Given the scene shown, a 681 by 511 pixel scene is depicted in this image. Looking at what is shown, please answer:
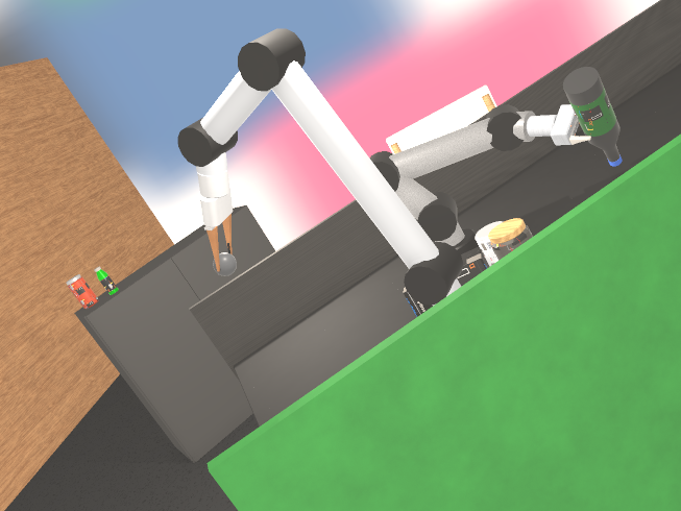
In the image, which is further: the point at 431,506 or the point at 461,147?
the point at 461,147

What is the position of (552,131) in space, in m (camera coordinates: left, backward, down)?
(-0.512, -1.605, -0.298)

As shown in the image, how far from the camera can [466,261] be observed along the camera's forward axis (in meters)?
1.474

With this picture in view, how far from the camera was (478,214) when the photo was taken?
6.356 feet

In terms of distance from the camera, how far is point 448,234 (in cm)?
168.1

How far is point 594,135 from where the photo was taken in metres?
1.550

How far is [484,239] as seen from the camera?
1.434 m

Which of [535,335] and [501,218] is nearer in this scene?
[535,335]

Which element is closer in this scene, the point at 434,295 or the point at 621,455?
the point at 621,455

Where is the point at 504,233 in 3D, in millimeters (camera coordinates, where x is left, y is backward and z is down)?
(-319, -1286, -43)

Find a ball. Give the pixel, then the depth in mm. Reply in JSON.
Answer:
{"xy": [225, 264], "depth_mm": 1546}

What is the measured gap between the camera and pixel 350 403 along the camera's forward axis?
73.6cm

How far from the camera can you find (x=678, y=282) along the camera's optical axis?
840 mm

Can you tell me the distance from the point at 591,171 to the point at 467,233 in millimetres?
370

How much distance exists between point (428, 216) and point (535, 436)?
91.9 cm

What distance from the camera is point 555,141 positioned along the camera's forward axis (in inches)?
63.69

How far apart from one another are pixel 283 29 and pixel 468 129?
0.647 m

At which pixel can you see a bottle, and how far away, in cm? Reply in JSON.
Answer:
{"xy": [593, 111], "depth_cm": 148.7}

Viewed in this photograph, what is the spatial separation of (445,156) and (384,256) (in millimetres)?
419
